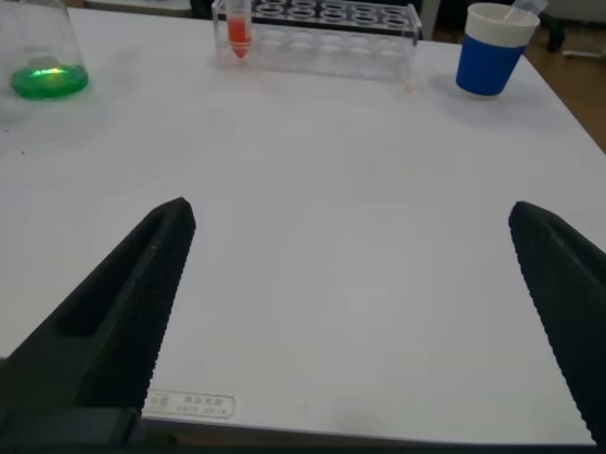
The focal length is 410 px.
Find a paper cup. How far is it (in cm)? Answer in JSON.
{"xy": [496, 38], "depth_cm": 44.3}
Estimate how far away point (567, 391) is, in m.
0.237
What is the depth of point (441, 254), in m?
0.308
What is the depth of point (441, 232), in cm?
32.6
